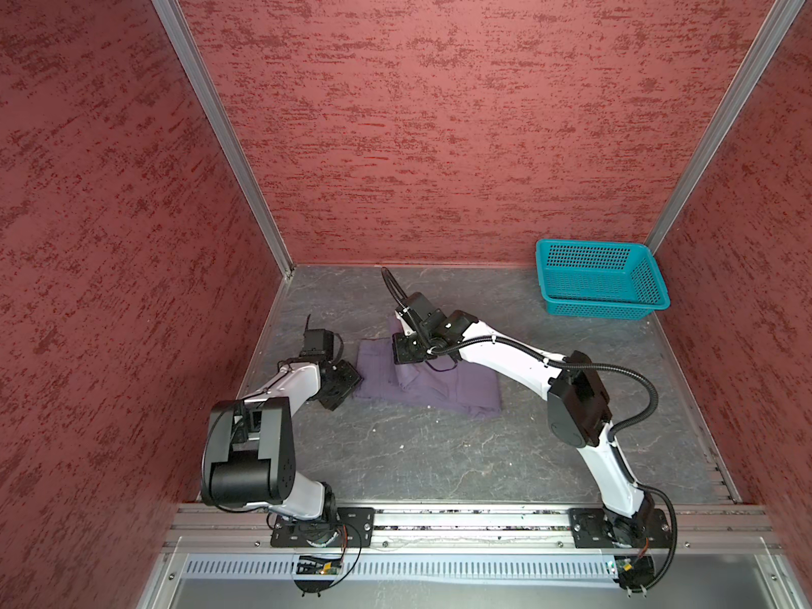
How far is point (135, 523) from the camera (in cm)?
66.6
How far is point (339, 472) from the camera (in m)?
0.829
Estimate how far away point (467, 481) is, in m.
0.818
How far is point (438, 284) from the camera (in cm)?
119.6
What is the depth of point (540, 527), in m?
0.769
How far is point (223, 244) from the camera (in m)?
0.927
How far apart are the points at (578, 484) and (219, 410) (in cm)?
72.8
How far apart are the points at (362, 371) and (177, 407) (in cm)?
39.3
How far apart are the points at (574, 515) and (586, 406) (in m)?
0.352
